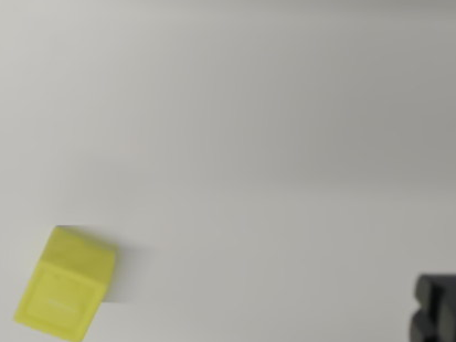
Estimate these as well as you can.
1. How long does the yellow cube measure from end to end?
8.1 cm.
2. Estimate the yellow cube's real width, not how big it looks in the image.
5.6 cm.
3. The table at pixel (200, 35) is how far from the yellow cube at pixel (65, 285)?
20.8 cm.
